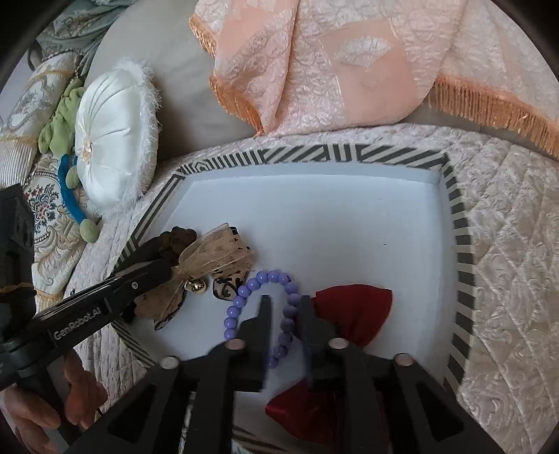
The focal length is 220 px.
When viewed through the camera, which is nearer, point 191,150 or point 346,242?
point 346,242

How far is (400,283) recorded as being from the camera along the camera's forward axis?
0.417 ft

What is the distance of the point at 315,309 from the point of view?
0.417 ft

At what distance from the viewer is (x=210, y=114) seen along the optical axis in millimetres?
355

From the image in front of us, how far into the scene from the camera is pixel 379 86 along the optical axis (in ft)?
0.599

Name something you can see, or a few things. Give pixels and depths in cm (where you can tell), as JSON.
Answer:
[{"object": "red bow", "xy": [353, 307], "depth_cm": 11.5}, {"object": "purple bead bracelet", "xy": [259, 279]}, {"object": "bell", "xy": [196, 285], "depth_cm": 17.5}]

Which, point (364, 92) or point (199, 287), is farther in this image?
point (364, 92)

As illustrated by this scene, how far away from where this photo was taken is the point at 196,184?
0.964ft

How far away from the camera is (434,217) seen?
0.455ft

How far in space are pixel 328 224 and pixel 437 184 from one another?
10.7 centimetres

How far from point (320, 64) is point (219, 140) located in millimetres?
276

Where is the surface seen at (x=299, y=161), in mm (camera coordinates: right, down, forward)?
(18, -87, 204)

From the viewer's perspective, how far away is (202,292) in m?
0.180

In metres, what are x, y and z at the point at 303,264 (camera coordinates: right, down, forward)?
(0.017, 0.013, 0.161)

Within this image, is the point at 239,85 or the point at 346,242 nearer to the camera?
the point at 346,242

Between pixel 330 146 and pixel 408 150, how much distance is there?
6.9 cm

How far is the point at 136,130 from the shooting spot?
0.286 metres

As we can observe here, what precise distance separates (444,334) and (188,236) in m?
0.229
